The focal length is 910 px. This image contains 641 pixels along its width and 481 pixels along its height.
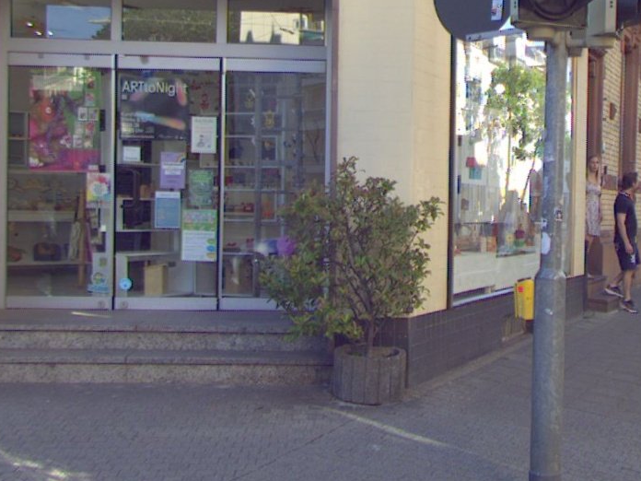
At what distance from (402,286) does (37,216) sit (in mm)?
6597

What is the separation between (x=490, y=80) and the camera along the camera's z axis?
11.4 m

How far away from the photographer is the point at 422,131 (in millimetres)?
6714

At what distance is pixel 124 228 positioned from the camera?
825cm

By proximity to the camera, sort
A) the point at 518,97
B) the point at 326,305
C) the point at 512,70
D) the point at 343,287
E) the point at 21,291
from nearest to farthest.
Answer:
the point at 326,305 < the point at 343,287 < the point at 21,291 < the point at 512,70 < the point at 518,97

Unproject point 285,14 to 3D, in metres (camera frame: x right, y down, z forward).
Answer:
(-0.37, -2.46, 10.34)

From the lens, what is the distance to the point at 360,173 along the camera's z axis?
260 inches

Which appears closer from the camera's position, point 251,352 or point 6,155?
point 251,352

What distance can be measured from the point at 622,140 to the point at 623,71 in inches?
41.1

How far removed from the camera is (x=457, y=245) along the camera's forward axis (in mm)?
7112

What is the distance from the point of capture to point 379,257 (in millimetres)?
6123

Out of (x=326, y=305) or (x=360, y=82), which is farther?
(x=360, y=82)

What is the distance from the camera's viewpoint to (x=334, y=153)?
656 cm

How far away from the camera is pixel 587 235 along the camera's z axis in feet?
37.2

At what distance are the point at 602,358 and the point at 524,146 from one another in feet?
11.9

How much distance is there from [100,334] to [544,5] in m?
4.23

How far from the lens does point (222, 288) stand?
7995 millimetres

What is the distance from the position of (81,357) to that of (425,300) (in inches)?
98.4

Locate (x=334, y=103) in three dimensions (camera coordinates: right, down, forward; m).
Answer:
(0.12, -0.94, 6.54)

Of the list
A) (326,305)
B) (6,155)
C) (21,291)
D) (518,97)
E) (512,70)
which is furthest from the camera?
(518,97)

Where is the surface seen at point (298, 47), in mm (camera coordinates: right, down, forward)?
(-173, -1607, 7899)

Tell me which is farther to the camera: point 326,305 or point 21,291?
point 21,291

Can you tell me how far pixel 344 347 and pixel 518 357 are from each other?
2.17 metres
